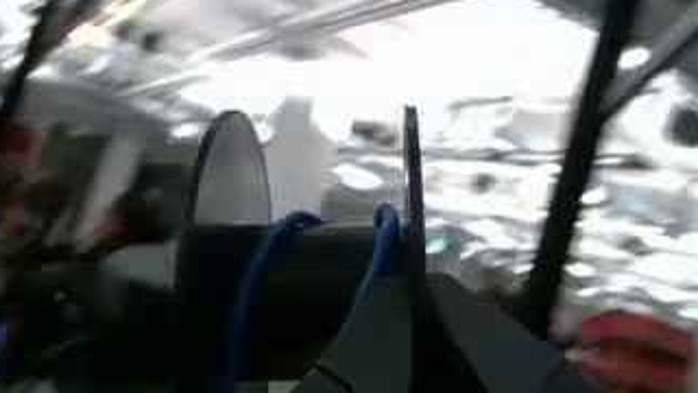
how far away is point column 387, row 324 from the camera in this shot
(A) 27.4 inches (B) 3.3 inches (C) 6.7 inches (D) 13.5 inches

(B) 3.3 inches

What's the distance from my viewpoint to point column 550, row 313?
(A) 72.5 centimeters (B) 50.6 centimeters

(A) 72.5 centimeters

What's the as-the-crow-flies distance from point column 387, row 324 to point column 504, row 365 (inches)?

0.6 inches

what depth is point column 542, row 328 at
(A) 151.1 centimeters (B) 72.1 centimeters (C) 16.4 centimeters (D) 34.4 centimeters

(B) 72.1 centimeters

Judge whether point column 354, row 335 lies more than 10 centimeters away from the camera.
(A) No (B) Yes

(A) No

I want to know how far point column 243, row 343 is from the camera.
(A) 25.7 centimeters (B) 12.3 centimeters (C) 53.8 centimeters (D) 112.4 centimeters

(B) 12.3 centimeters

